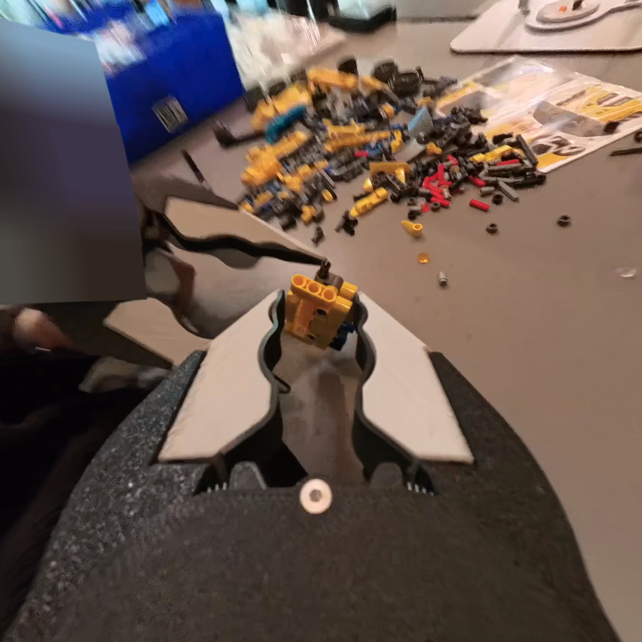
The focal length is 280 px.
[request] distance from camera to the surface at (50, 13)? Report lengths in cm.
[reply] 210.5 cm
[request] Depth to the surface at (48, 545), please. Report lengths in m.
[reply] 0.143 m
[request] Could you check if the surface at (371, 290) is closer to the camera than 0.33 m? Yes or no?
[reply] yes
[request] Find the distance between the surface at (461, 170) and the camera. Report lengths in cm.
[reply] 25.0 cm
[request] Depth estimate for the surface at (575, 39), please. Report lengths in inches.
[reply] 12.2 in
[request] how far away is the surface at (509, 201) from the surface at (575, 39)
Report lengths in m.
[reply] 0.275 m
